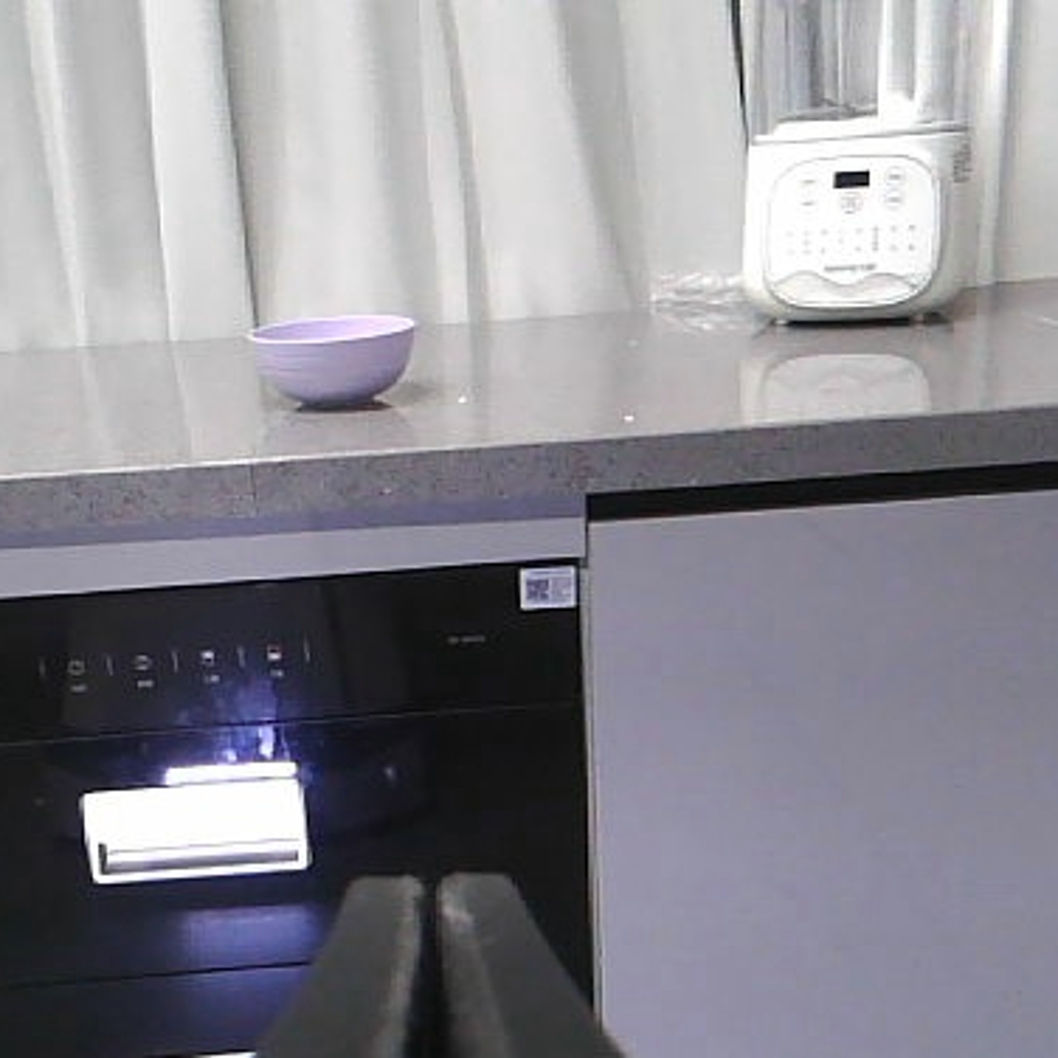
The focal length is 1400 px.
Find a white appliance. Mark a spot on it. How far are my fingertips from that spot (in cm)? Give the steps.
Where the fingertips would meet: at (432, 982), depth: about 12.0 cm
White appliance: at (859, 218), depth: about 124.1 cm
Ahead = object depth - fingertip depth = 124.1 - 12.0 = 112.1 cm
Right of the fingertips: about 37.8 cm
Down from the fingertips: about -39.7 cm
Total distance = sqrt(ahead^2 + right^2 + down^2) = sqrt(112.1^2 + 37.8^2 + (-39.7)^2) = 124.8 cm
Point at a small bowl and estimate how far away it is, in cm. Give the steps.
Position in the image: (344, 358)
Opposite edges: (257, 361), (406, 361)
Size in pixels = 406 - 257 = 149 px
Real size: about 11.4 cm
Depth = focal length * real size / size in pixels = 1400 * 11.4 / 149 = 107.1 cm
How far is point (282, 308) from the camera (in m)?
1.540
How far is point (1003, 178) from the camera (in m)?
1.480
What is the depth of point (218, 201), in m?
1.479
